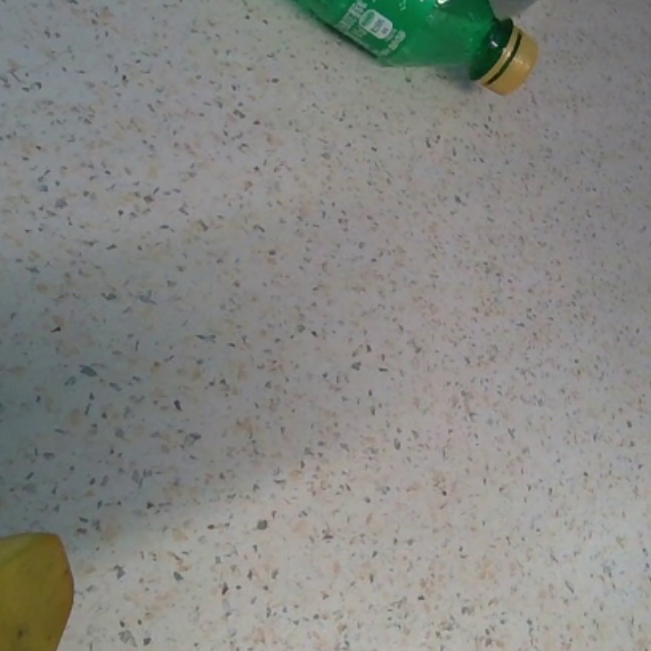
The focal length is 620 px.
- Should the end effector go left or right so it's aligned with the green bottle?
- right
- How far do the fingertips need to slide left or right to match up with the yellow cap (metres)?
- right by 0.065 metres
